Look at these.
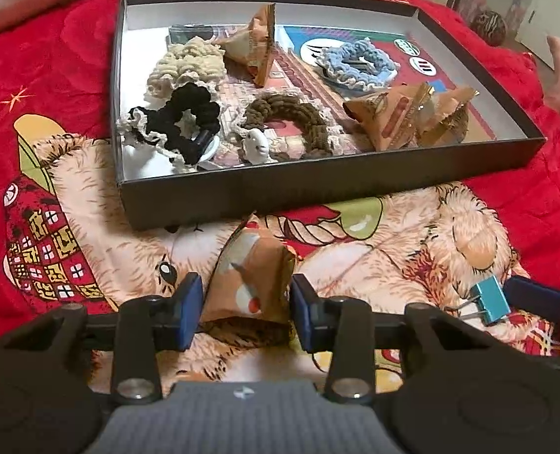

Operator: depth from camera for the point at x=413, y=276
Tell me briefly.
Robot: About 19.7 centimeters.
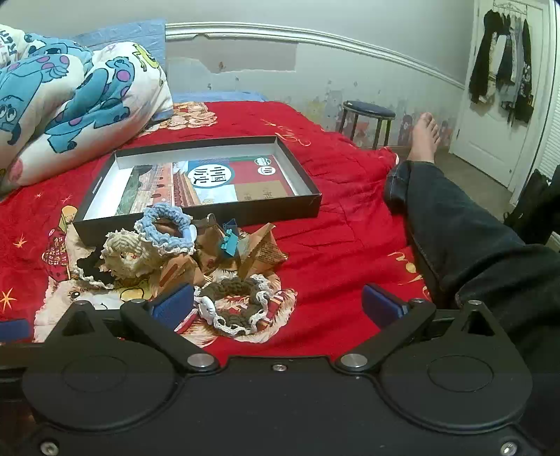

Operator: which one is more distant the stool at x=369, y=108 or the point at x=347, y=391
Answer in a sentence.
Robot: The more distant is the stool at x=369, y=108.
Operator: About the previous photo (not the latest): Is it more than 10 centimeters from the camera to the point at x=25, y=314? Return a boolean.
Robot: True
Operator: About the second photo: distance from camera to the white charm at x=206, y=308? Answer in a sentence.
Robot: It's about 19.9 centimeters away.
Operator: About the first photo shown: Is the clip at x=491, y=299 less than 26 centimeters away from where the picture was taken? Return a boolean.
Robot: True
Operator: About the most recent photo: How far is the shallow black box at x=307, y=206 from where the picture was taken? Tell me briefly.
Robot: 33.2 centimeters from the camera.
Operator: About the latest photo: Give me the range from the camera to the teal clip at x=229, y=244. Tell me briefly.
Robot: 26.3 centimeters, roughly.
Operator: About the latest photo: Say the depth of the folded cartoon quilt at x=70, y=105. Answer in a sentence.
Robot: I'd estimate 39.4 centimeters.
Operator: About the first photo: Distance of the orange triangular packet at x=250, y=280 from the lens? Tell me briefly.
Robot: 14.3 centimeters.
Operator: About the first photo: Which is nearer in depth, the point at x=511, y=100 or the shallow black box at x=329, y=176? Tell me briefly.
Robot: Closer: the shallow black box at x=329, y=176
